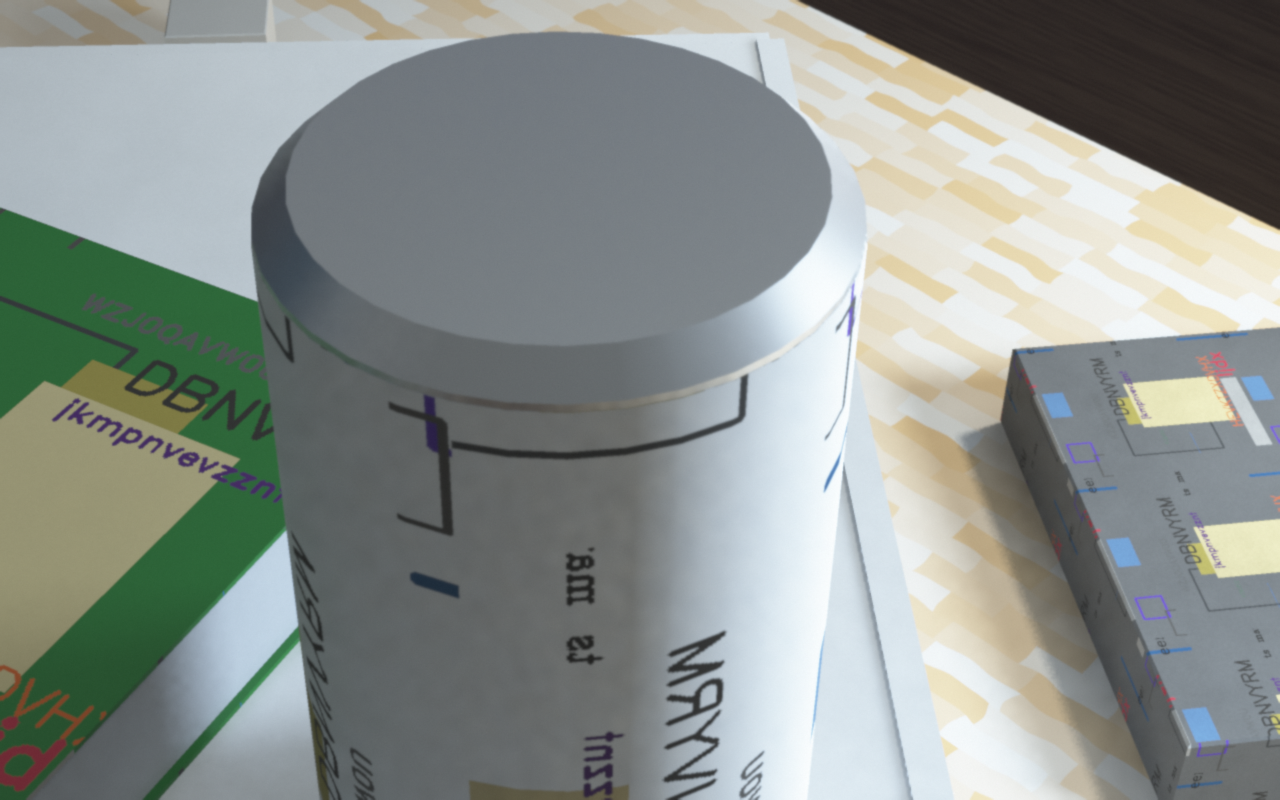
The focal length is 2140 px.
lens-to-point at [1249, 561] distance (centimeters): 62.5
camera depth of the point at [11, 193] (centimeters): 43.2
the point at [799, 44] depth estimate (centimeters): 90.0
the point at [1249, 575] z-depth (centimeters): 62.1
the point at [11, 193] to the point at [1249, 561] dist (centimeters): 37.1
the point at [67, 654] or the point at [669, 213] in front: point at [669, 213]
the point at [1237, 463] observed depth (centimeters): 65.7
